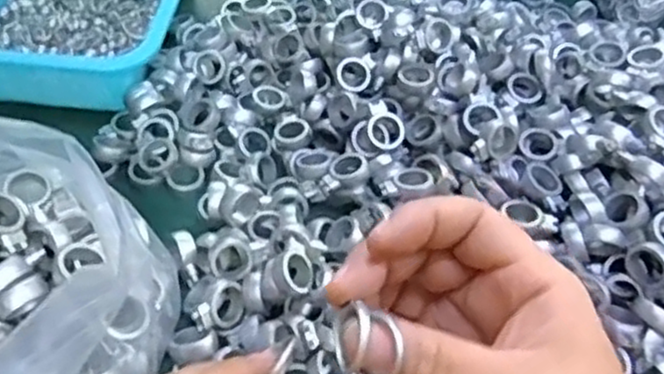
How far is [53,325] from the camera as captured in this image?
33.0 cm

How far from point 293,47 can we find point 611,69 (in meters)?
0.239

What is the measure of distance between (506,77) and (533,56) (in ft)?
0.083

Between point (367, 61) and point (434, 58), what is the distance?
0.050m

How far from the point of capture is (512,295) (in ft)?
0.773

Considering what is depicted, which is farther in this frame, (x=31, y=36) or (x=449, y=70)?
(x=31, y=36)

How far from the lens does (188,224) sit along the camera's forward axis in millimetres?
462

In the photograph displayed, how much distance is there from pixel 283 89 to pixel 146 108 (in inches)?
4.11

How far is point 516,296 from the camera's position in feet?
0.772

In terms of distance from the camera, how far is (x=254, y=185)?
1.506 ft

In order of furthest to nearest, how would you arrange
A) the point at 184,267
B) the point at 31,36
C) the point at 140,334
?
the point at 31,36 > the point at 184,267 > the point at 140,334

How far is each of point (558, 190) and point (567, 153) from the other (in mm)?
27

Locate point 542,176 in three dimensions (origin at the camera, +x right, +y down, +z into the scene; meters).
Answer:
(0.138, -0.009, 0.454)

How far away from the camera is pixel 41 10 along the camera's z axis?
562 mm

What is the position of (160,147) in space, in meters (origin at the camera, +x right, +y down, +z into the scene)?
(-0.119, -0.028, 0.473)

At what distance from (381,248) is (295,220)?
19.7cm

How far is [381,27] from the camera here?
518 millimetres

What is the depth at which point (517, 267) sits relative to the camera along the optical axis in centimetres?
23.5

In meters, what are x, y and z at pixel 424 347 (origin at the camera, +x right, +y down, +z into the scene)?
(0.028, 0.048, 0.217)

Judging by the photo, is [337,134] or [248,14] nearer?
[337,134]

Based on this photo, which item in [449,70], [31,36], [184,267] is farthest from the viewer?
[31,36]

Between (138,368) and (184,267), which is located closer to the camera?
(138,368)

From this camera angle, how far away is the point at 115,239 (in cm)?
34.3
